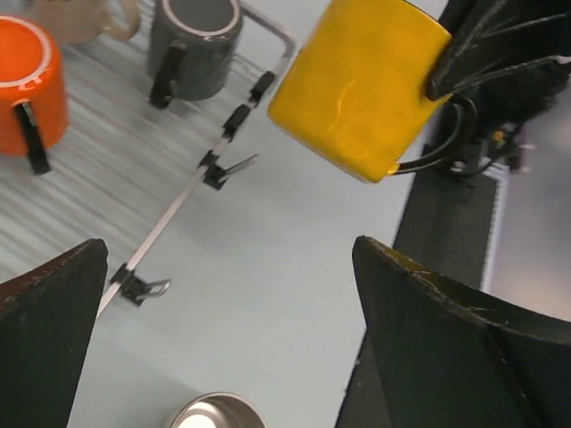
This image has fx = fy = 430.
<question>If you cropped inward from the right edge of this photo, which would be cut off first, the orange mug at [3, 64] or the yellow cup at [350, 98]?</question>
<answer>The yellow cup</answer>
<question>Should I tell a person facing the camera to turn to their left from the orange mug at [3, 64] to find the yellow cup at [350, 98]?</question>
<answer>Yes</answer>
